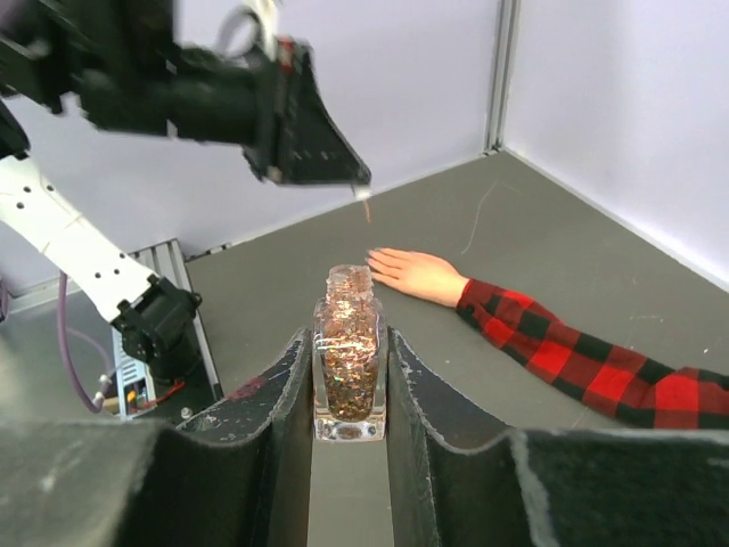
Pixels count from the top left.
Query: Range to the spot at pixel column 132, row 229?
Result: 31.3 inches
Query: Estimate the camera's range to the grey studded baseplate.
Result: I can't spot any grey studded baseplate.
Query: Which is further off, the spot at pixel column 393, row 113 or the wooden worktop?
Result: I don't see any wooden worktop in this image.
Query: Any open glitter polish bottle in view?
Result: yep
